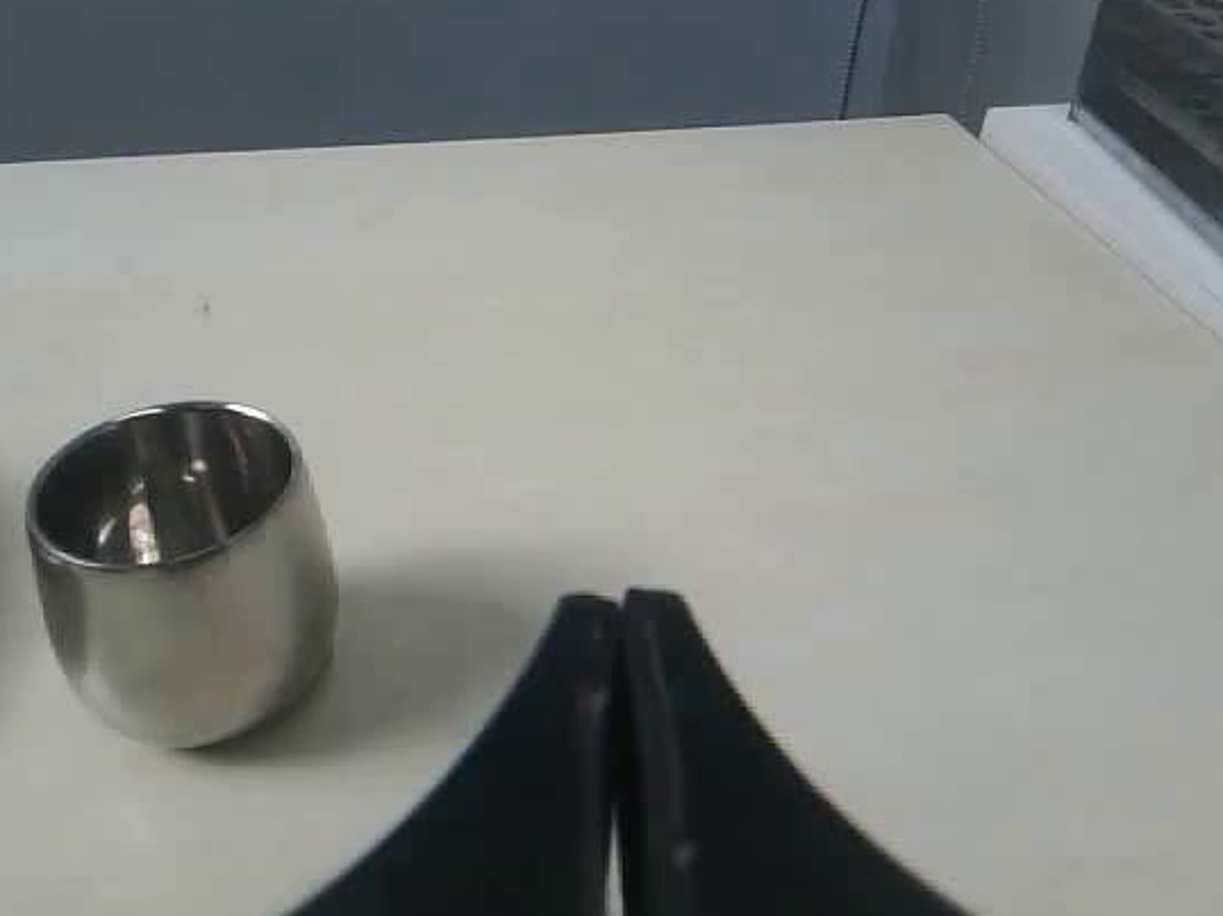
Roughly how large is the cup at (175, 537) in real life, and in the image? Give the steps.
Physical size ≈ 9.4 cm
Endpoints: (143, 409), (227, 742)
Size in the image = √((227 − 143)² + (742 − 409)²) = 343 px
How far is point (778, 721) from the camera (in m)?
0.33
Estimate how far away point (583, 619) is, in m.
0.11
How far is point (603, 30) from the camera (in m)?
0.89
